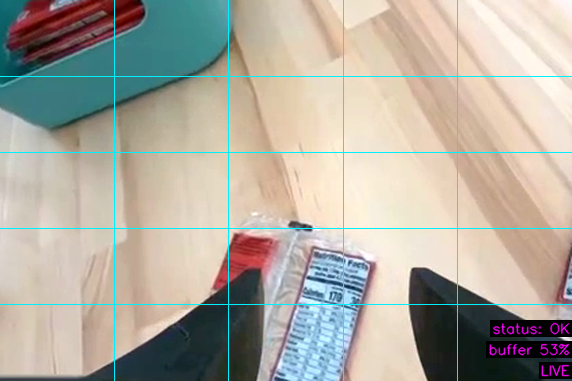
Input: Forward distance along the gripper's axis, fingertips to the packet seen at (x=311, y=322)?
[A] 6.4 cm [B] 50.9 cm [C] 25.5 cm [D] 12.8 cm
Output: [D] 12.8 cm
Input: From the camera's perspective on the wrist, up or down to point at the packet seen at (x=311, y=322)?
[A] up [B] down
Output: [B] down
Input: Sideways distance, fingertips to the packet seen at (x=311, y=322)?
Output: left by 0.4 cm
